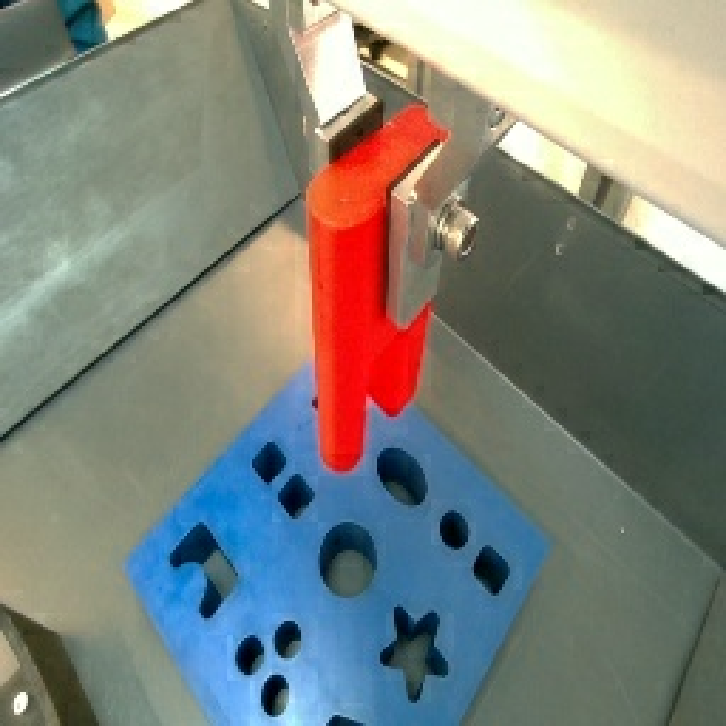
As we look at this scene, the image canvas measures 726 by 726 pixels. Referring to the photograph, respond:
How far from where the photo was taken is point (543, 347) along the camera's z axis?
427 mm

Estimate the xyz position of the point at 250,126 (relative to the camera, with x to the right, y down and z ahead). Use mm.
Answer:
(-128, -219, 543)

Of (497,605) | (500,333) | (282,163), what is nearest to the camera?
(497,605)

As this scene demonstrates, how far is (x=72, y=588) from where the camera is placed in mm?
370

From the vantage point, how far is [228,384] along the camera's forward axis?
0.461 m

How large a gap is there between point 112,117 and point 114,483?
0.278 meters

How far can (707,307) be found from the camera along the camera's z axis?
1.062ft

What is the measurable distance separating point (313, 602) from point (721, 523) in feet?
1.111

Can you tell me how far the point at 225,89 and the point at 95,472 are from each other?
348 millimetres

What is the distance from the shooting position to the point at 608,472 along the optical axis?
16.34 inches

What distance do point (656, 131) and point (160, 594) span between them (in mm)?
351

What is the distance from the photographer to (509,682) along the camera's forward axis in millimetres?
337

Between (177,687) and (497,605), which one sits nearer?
(497,605)

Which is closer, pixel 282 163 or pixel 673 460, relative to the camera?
pixel 673 460

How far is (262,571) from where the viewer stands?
1.073ft

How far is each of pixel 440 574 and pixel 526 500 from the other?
0.404 ft

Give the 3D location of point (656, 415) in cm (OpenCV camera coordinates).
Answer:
(25.6, 3.4, 37.3)

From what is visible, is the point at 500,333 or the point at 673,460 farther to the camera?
the point at 500,333

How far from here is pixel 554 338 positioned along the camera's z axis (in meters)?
0.416

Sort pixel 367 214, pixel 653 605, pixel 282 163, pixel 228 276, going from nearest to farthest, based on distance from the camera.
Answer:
pixel 367 214 → pixel 653 605 → pixel 228 276 → pixel 282 163

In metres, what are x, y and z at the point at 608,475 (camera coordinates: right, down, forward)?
(0.239, 0.080, 0.414)

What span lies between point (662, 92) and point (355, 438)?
0.135m

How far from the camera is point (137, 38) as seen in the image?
454 millimetres
